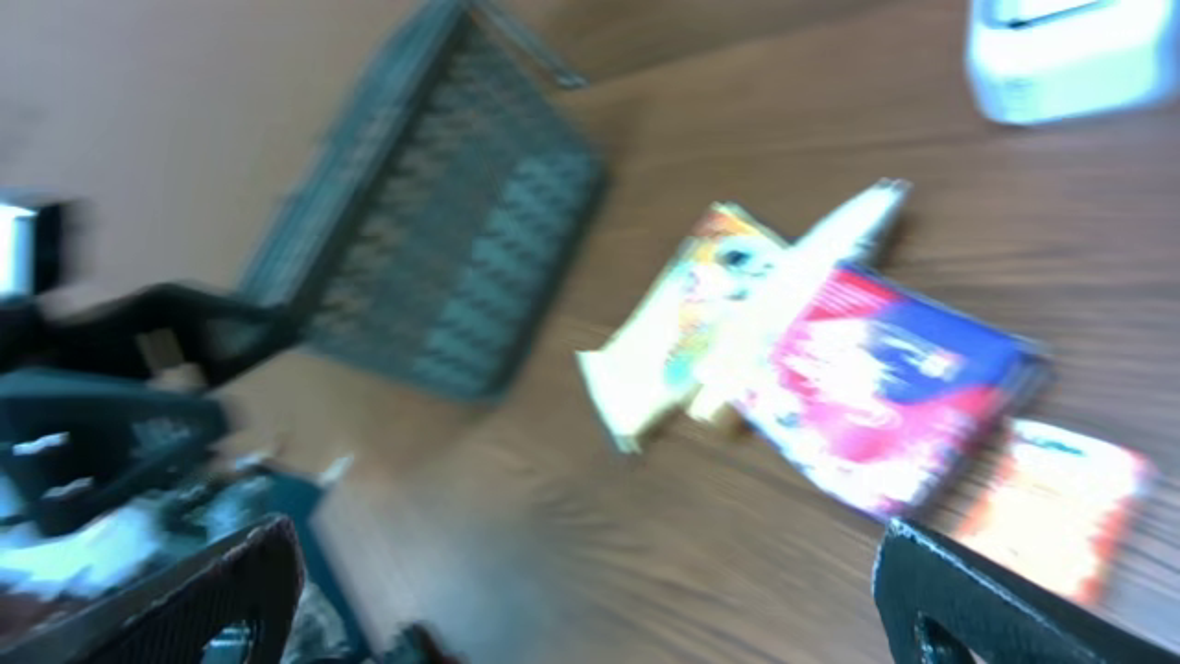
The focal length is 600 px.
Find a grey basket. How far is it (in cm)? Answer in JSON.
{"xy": [412, 259], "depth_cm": 58.4}
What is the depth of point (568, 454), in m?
0.577
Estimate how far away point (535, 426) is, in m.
0.632
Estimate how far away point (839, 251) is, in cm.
40.8
